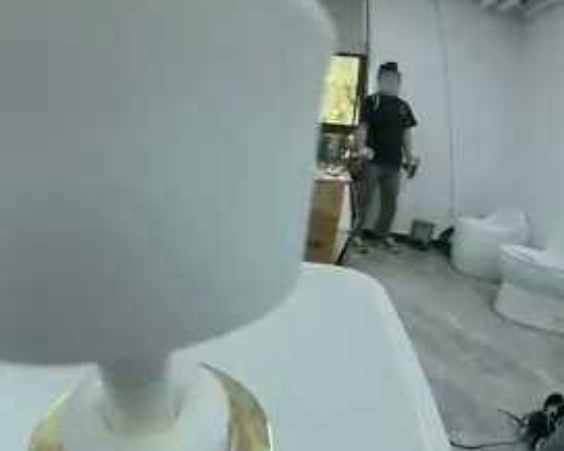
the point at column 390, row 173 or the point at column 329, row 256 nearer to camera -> the point at column 329, row 256
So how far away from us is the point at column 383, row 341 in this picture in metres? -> 0.49 meters
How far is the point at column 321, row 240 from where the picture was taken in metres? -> 2.24 meters
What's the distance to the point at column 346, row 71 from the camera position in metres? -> 3.31 meters
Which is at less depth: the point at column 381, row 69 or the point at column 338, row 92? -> the point at column 381, row 69
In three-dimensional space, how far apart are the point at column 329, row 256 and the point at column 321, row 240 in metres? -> 0.13 meters
